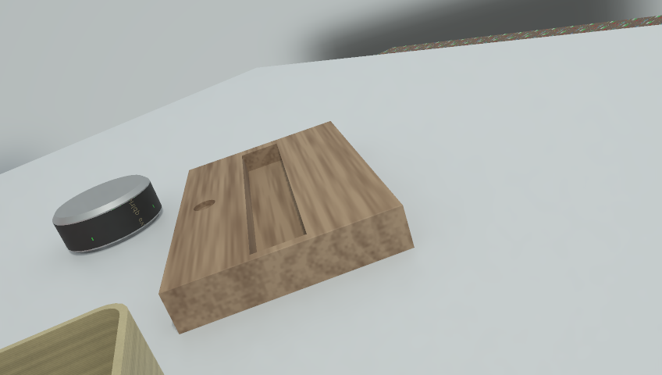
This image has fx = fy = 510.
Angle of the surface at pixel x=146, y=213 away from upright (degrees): 0°
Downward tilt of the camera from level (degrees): 22°
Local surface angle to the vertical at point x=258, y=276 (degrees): 0°
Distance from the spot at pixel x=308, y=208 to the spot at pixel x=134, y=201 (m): 0.191m
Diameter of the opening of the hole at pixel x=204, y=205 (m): 0.016m
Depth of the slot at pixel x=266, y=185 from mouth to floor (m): 0.016m
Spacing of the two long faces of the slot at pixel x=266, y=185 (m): 0.032m
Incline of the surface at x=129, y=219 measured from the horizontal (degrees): 90°
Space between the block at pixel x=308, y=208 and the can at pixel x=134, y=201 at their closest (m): 0.034m
